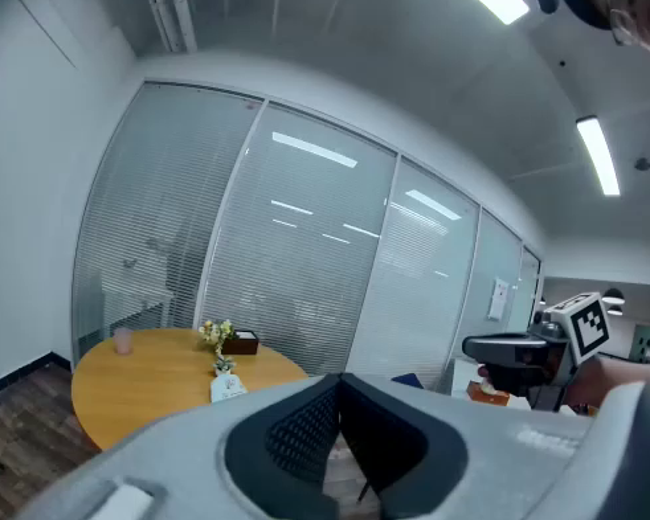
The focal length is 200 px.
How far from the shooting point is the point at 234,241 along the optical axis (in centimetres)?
129.3

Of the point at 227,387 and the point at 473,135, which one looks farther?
the point at 473,135

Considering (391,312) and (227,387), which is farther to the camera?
(391,312)

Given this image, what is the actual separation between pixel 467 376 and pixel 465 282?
3.270 feet

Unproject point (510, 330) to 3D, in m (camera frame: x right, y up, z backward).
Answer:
(2.833, -1.032, -2.186)

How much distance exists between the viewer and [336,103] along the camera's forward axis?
59.04 inches

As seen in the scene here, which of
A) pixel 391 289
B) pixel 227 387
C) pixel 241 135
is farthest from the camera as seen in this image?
pixel 391 289

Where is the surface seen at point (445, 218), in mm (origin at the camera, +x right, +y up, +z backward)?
(1190, 433, -1772)

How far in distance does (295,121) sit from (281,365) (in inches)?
67.27

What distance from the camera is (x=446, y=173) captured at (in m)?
1.79

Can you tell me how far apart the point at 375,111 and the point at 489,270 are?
2.20m

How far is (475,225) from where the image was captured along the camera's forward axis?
75.19 inches

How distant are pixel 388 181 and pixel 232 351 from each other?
167.7 centimetres

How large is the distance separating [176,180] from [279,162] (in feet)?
2.40

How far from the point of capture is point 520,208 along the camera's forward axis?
2.25 meters

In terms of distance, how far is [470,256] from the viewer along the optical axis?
1.88 meters

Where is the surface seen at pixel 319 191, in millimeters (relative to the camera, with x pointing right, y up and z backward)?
(-43, 508, -1446)

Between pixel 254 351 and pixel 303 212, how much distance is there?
0.96 meters

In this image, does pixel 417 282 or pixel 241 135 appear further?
pixel 417 282

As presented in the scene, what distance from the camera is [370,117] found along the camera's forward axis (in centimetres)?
157.3

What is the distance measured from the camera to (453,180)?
180.3 cm

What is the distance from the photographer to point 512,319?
2195 mm

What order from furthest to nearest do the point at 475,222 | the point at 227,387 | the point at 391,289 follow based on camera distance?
the point at 475,222, the point at 391,289, the point at 227,387
